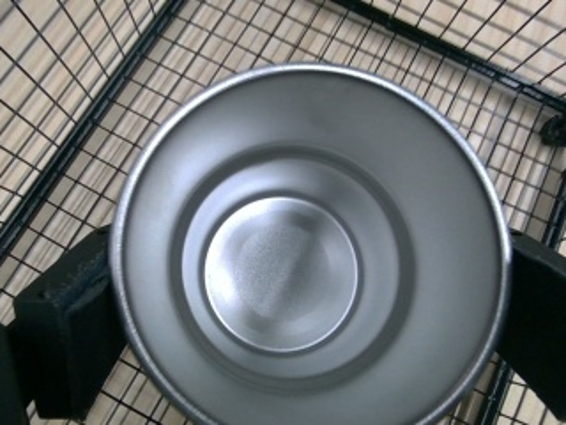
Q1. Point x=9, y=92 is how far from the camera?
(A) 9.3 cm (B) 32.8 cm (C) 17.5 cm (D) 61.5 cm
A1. C

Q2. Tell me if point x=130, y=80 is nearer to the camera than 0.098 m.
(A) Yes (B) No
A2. B

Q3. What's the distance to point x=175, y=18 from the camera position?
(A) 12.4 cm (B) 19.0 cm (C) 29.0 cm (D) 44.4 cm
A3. B

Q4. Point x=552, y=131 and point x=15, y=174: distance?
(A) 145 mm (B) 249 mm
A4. B

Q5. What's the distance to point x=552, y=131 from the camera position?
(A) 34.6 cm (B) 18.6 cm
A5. B

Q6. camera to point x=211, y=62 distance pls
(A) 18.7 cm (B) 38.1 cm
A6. A

